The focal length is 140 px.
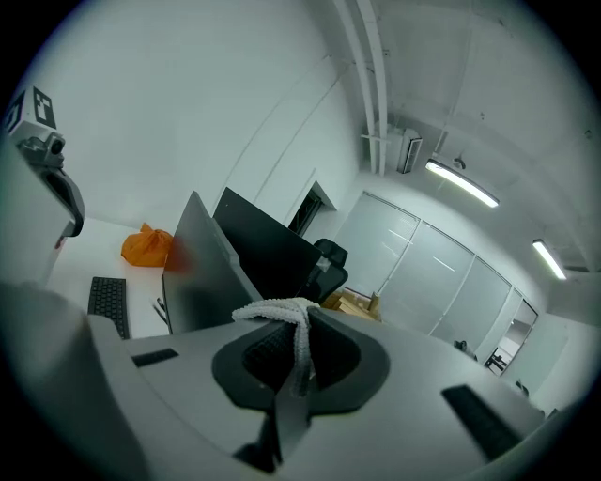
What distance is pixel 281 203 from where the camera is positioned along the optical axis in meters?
1.443

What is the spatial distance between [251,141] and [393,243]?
245.1 cm

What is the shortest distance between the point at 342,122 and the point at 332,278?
72.24 inches

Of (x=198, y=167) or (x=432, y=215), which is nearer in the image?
(x=198, y=167)

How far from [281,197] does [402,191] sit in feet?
7.258

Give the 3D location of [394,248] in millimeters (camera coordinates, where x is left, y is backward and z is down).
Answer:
(-1539, -2172, 160)

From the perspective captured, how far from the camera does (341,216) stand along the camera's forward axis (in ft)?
8.598

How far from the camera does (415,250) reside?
6.584ft

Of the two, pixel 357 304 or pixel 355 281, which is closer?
pixel 357 304

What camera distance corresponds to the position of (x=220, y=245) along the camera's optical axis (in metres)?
0.167

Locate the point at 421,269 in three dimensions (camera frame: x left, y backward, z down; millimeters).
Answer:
(-1920, -1920, 494)

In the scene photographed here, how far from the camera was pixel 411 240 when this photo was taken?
205.5 centimetres

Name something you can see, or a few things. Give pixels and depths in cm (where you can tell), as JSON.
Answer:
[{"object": "cloth", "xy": [280, 312]}, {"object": "monitor", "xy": [202, 272], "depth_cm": 17.7}]

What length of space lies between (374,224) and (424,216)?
0.913m

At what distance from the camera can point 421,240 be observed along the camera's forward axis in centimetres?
198.3

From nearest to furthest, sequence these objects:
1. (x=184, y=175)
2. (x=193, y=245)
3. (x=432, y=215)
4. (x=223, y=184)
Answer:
(x=193, y=245) < (x=184, y=175) < (x=223, y=184) < (x=432, y=215)

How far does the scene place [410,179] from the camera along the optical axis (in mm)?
2148

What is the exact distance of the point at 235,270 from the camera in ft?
0.464
